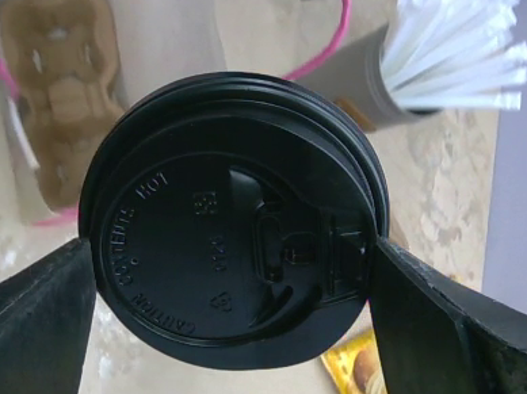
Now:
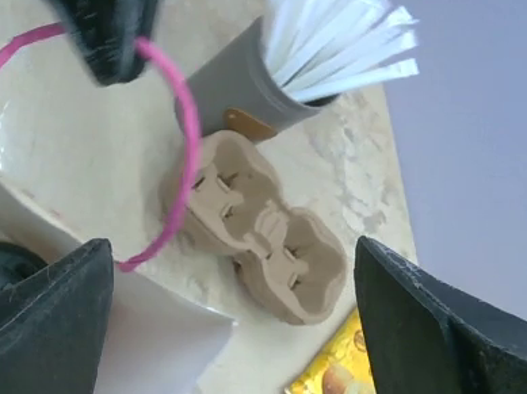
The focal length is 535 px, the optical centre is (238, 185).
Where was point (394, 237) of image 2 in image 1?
[465, 255]
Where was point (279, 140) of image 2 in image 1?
[379, 136]
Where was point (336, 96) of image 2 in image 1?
[439, 111]
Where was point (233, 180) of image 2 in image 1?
hidden
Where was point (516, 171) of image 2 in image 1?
out of view
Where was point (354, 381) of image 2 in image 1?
hidden
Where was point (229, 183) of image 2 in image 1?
hidden
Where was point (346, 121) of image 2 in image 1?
[449, 135]
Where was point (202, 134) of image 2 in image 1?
hidden
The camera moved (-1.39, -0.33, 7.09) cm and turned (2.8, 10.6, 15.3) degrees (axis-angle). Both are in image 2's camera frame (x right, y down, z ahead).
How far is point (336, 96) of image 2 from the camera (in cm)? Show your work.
Match in image 1: (439, 111)
Lens distortion: small
With the camera's turn undone = (439, 111) rotated by (-2.8, -10.6, -15.3) degrees = (311, 105)
Parallax in x = 311 − 336 = -25 px
Pixels from centre = 311 − 238 = 73 px
Depth = (focal length × move right − pixels from centre × move ahead) / parallax = (535 × (-1.39) − 73 × 7.09) / (-25) = (-743.65 − 517.57) / (-25) = -1261.22 / (-25) = 50.4 cm
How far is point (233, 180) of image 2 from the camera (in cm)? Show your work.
Match in image 1: hidden, so can't triangulate
Depth by eye ≈ 54.8 cm
